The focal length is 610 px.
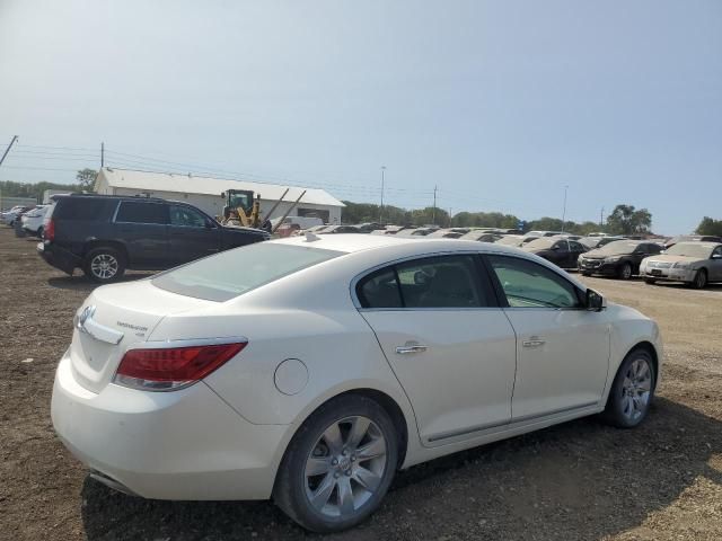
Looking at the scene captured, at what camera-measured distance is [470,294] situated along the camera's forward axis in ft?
13.0

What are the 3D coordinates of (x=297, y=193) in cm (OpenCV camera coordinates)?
(-779, -945, 7462)

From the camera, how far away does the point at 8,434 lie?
4.20 m

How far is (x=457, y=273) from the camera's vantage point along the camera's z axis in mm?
3975

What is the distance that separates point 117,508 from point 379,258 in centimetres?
202

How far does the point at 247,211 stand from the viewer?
35781mm

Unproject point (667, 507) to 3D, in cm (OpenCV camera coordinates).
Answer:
(184, 143, 367)

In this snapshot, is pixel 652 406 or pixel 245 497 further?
pixel 652 406

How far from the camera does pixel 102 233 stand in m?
12.5

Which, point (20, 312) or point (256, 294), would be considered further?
point (20, 312)

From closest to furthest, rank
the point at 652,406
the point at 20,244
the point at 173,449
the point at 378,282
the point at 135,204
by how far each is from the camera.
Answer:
the point at 173,449 < the point at 378,282 < the point at 652,406 < the point at 135,204 < the point at 20,244

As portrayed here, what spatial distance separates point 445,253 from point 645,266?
1878 centimetres

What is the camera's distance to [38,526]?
314cm

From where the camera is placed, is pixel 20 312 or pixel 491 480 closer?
pixel 491 480

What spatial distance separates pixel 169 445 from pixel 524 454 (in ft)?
8.61

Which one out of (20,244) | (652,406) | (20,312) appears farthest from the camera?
(20,244)

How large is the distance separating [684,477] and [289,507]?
2.77 meters

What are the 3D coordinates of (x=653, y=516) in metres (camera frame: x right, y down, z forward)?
(1.70, 1.43, 3.55)

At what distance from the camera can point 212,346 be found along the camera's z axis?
9.28ft

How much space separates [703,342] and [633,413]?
4876mm

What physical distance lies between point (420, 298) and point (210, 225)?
1085cm

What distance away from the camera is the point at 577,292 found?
4.62m

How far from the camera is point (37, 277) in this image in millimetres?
13164
